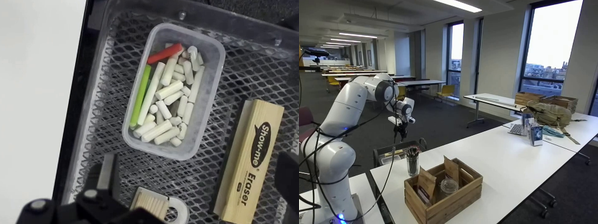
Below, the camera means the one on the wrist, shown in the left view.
**Question:** Sanity check: how long is the wooden eraser at (251, 165) really? In meters, please. Roughly is fine.
**Answer:** 0.15 metres.

**Question:** How far from the camera would you say the wooden eraser at (251, 165) is? In meters, please. Roughly is fine.
**Answer:** 0.34 metres.

